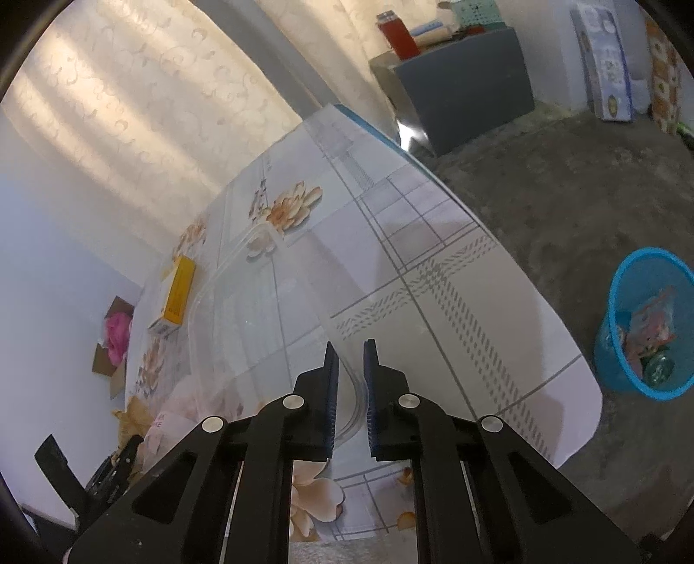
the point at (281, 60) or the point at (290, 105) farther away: the point at (290, 105)
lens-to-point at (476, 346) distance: 4.9 inches
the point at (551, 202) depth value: 22.7 inches
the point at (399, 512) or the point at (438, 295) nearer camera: the point at (399, 512)
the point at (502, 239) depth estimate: 24.2 inches
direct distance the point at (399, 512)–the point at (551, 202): 31.2 inches
